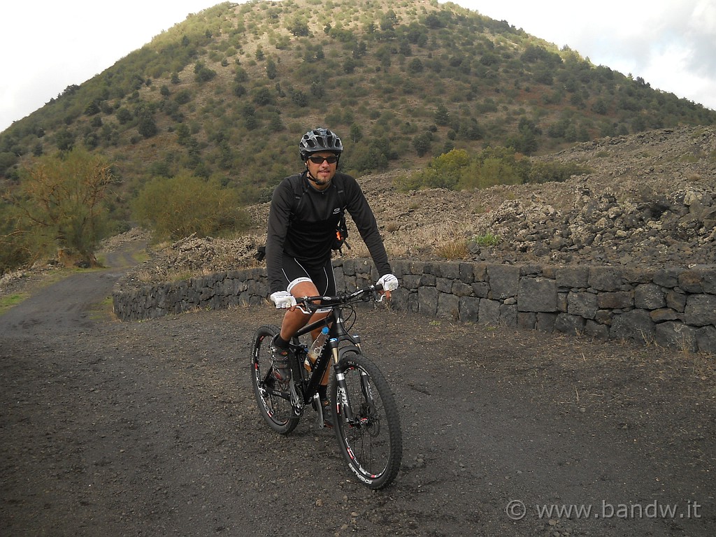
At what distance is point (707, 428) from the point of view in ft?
14.5

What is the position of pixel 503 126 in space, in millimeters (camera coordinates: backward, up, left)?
(-46438, 11270, -11491)

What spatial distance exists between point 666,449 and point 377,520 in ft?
7.27

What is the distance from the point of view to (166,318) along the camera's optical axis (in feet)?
45.3

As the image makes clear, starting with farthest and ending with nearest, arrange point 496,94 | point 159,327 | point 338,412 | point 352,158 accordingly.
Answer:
point 496,94 → point 352,158 → point 159,327 → point 338,412

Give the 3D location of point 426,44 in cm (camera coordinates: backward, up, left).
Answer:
(-6644, 2539, -780)

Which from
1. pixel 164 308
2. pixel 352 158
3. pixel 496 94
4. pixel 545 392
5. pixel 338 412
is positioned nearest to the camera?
pixel 338 412

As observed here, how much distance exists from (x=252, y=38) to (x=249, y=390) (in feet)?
257

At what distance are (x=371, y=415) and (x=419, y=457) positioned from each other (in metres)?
0.74

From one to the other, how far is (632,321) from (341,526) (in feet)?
15.9

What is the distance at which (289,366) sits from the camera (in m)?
4.37

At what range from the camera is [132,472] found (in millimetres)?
4078

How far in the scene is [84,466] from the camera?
4.19 metres

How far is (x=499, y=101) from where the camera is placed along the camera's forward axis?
169 feet

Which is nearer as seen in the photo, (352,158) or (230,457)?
(230,457)

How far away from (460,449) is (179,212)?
90.2ft

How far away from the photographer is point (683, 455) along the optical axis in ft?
13.1

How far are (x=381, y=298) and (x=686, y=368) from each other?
12.2 ft

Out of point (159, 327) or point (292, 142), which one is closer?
point (159, 327)

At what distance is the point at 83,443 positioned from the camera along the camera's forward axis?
466cm

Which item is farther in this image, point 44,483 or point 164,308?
point 164,308

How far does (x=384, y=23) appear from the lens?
72.9 metres

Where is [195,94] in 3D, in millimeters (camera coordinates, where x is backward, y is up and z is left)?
(-62281, 18532, 17269)
